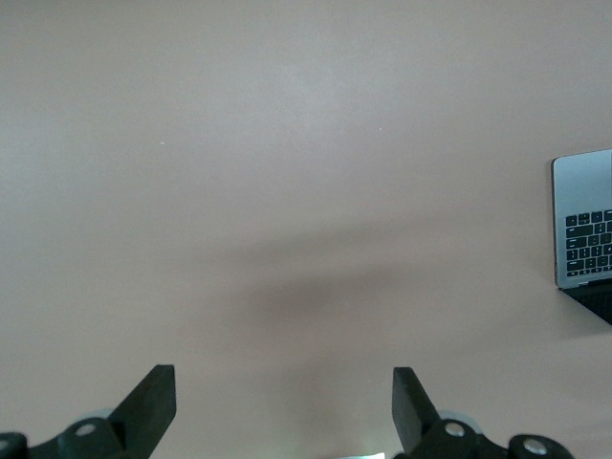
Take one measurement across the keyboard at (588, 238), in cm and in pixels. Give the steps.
True span ≈ 9.9 cm
Edges: (588, 213), (590, 274)
Span in the image = √((590 − 588)² + (274 − 213)²) = 61 px
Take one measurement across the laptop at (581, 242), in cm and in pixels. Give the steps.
True span ≈ 22.4 cm
Edges: (581, 154), (581, 303)
Span in the image = 303 − 154 = 149 px
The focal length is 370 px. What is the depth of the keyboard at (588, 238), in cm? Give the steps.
Depth = focal length × true span / span in the image = 370 × 9.9 / 61 = 60.0 cm
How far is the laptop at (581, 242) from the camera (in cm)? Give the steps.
Depth = focal length × true span / span in the image = 370 × 22.4 / 149 = 55.6 cm
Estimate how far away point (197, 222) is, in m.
0.580
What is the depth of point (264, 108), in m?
0.542
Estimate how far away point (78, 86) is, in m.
0.540
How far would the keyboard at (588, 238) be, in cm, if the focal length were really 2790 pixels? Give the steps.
Depth = focal length × true span / span in the image = 2790 × 9.9 / 61 = 452.8 cm
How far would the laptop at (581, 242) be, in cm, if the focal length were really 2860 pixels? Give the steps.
Depth = focal length × true span / span in the image = 2860 × 22.4 / 149 = 430.0 cm
